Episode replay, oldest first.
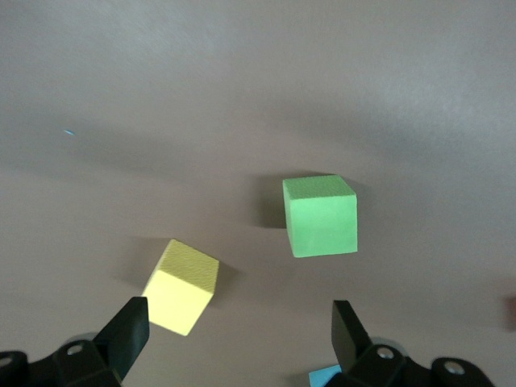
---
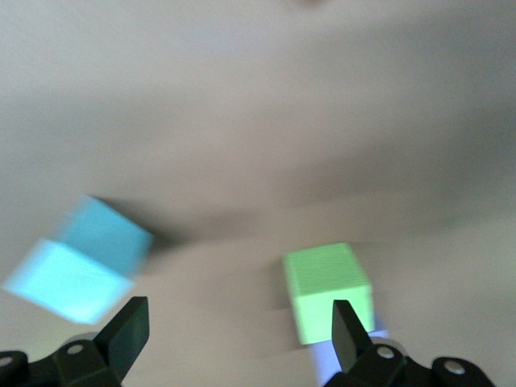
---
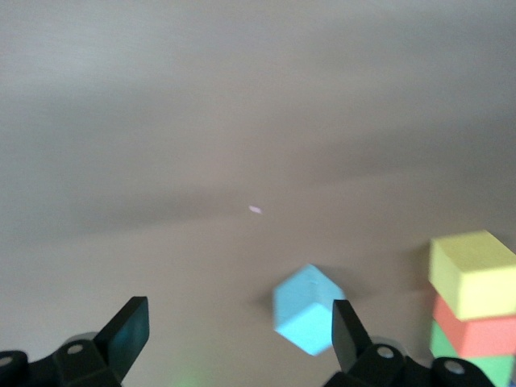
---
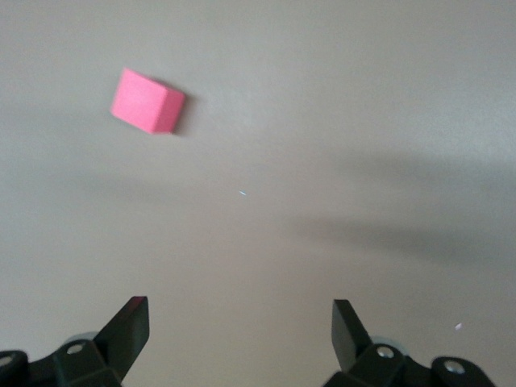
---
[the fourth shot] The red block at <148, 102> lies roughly 12 inches from the fingertips.
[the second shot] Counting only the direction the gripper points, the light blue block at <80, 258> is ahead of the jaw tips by 2 inches.
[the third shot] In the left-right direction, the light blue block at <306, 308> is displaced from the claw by 2 inches right.
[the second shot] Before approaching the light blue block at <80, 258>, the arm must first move 4 inches left and 1 inch up.
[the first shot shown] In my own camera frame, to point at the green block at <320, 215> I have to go up.
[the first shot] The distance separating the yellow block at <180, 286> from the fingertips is 6 inches.
